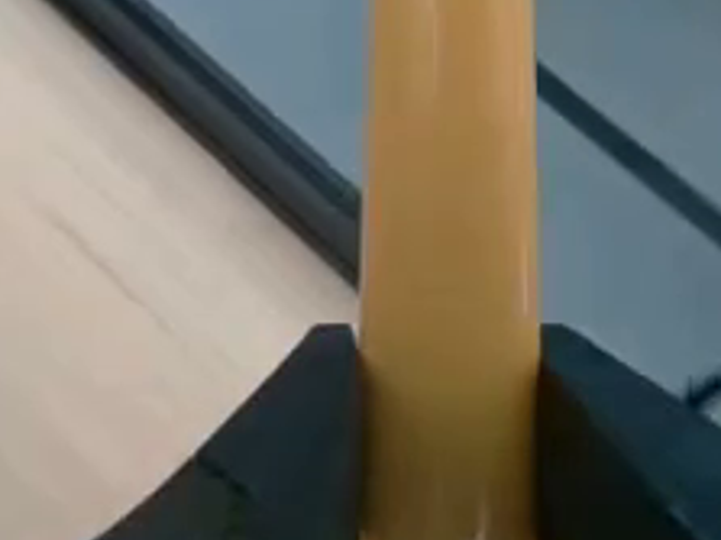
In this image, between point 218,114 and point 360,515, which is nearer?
point 360,515

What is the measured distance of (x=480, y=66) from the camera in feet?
0.300

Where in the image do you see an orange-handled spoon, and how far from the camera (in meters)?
[451, 85], 0.091 meters

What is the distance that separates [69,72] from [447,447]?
0.327m

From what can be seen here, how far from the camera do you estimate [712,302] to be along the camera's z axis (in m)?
1.700

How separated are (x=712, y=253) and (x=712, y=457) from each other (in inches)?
69.71

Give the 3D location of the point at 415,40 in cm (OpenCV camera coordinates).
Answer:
(0.5, -2.0, 9.1)

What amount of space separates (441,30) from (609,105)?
1836 mm

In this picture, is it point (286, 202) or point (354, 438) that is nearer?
point (354, 438)

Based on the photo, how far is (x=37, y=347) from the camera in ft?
1.073

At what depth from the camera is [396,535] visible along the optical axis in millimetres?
94

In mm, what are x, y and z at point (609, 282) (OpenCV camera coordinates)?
(387, 18, 1651)

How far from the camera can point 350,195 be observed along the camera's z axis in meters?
0.374

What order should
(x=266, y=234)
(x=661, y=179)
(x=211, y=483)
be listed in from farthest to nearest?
(x=661, y=179) → (x=266, y=234) → (x=211, y=483)

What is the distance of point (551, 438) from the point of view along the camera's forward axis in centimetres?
9.2

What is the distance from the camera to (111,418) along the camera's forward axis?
32.3 cm

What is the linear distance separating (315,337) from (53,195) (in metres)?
0.274

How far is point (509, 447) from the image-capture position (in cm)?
9.5
